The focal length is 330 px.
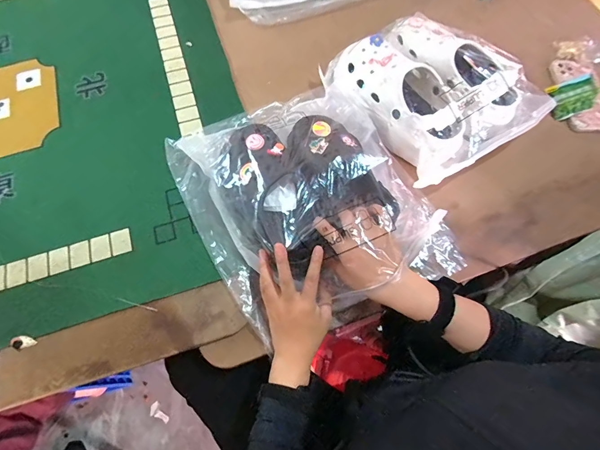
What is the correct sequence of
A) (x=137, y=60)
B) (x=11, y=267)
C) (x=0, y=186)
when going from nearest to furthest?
(x=11, y=267) → (x=0, y=186) → (x=137, y=60)

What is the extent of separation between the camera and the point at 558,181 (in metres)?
0.567

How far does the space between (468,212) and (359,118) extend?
0.760 feet

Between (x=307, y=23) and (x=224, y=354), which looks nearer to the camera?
(x=224, y=354)

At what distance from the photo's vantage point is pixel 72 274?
1.599ft

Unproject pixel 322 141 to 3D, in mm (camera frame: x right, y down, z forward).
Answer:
(32, -123, 493)

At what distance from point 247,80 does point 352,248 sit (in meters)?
0.414

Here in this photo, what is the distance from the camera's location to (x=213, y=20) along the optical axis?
2.227 ft

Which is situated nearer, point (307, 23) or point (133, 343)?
point (133, 343)

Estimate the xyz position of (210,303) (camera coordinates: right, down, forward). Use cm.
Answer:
(-12.7, 11.1, 47.4)

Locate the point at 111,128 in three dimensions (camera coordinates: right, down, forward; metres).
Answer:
(-0.328, -0.167, 0.580)

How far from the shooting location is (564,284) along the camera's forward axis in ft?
1.791

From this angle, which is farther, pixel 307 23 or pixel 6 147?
pixel 307 23

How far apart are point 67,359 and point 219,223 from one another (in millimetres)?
273

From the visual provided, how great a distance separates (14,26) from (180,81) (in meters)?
0.378

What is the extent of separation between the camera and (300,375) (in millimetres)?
424

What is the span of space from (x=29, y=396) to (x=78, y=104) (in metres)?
0.473

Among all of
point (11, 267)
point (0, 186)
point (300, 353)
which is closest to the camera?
point (300, 353)

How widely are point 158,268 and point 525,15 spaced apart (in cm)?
84.1

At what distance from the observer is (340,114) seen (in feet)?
1.789

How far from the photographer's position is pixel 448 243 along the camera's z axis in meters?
0.520

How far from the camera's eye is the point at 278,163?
47.7 centimetres

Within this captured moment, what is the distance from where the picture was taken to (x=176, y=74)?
2.034 ft
